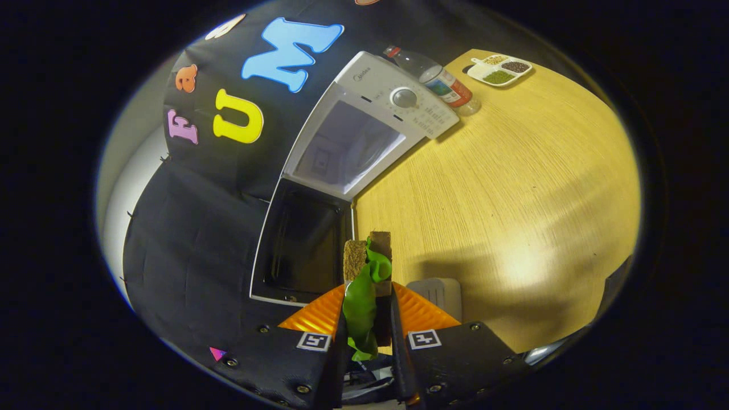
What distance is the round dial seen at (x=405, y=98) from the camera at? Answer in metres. 0.238 metres
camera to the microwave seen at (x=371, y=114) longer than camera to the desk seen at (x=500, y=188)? yes
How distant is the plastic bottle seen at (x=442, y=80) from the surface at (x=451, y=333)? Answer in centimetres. 36.0 centimetres
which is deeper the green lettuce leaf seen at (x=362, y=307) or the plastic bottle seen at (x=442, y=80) the plastic bottle
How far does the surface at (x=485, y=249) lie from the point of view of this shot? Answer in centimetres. 20.6 centimetres
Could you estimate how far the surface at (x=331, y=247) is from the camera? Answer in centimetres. 41.8 centimetres
